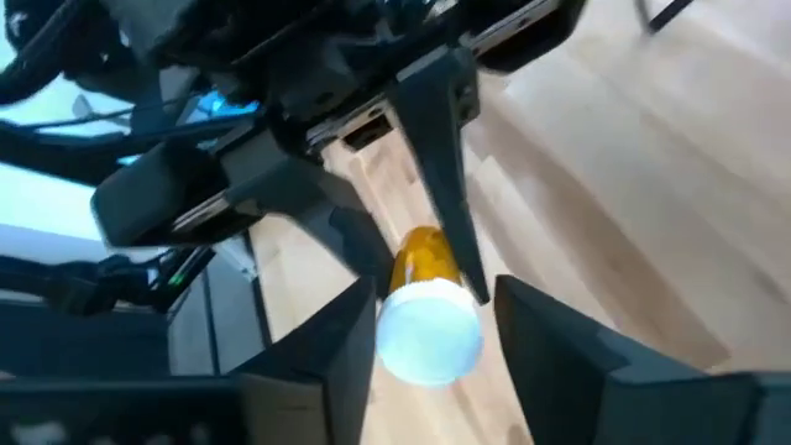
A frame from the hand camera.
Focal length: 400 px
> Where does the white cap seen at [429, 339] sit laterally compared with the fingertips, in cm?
left 0.4
